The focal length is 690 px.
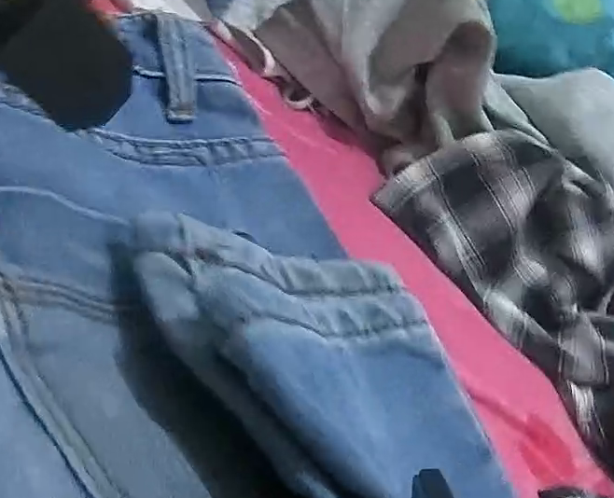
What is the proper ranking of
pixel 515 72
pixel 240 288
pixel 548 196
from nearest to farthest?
pixel 240 288 → pixel 548 196 → pixel 515 72

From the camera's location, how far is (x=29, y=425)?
11.3cm

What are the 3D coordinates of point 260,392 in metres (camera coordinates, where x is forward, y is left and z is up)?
(0.130, 0.009, -0.027)

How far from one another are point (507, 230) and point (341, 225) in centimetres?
15.6

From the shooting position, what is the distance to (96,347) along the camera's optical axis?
133mm

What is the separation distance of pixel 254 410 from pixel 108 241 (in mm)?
55

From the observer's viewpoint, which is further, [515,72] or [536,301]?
[515,72]

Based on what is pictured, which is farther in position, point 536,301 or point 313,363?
point 536,301

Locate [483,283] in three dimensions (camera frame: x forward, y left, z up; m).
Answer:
(0.474, -0.122, -0.023)

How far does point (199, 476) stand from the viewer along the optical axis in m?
0.129

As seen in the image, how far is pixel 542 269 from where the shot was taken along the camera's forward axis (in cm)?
49.8

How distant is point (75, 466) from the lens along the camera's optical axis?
111 millimetres

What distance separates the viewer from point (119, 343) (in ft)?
0.457

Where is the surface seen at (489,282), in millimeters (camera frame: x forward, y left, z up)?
(481, -128, -22)

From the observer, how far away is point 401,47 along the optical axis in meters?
0.467

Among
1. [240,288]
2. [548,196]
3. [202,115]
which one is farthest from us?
[548,196]

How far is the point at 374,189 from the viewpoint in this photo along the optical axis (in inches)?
18.63

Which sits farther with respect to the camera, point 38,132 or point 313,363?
point 38,132

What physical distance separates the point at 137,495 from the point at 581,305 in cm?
46.5

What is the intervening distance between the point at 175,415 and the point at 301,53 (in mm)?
374

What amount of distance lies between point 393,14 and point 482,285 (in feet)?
0.656

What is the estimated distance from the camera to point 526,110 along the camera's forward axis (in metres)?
0.556

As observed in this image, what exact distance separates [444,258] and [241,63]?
0.189m
